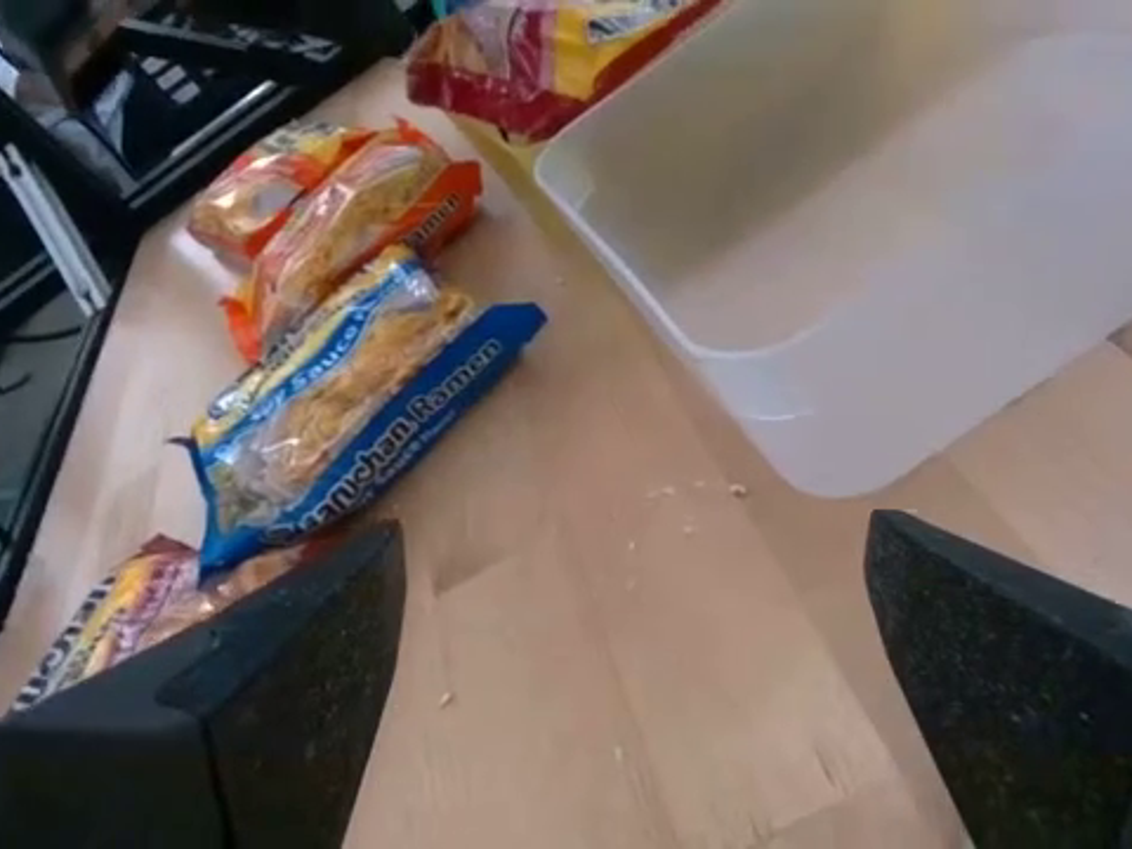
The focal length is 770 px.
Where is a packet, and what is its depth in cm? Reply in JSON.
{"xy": [336, 413], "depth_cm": 26.5}
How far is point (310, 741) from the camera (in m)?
0.073
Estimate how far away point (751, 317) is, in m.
0.240
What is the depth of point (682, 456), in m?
0.220
